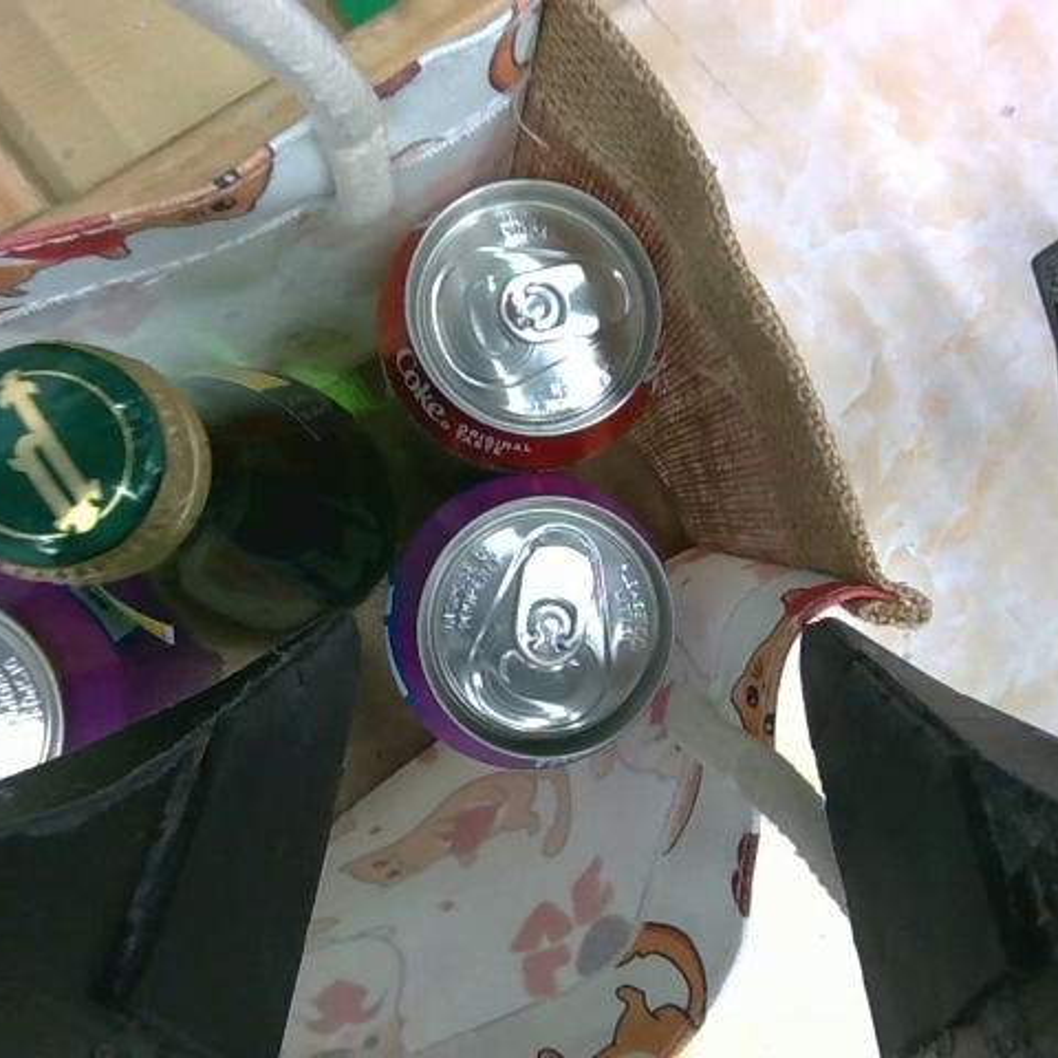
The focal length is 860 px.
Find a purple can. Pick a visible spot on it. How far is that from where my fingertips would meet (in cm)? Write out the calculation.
Where the fingertips would meet: pixel (581, 641), depth ≈ 14.9 cm
Purple can: pixel (527, 622), depth ≈ 17.6 cm
Forward = object depth - fingertip depth = 17.6 - 14.9 = 2.7 cm
Right of the fingertips ≈ -1.1 cm
Down from the fingertips ≈ 0.0 cm
Distance = √(forward² + right² + down²) = √(2.7² + (-1.1)² + 0.0²) = 2.9 cm
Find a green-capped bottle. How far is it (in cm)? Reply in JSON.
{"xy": [82, 468], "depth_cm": 9.3}
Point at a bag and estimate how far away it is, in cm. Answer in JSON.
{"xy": [252, 270], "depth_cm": 17.4}
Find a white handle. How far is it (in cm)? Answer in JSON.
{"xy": [272, 31], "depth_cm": 10.3}
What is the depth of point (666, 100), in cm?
14.0
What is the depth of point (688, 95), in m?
0.310
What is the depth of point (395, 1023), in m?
0.173
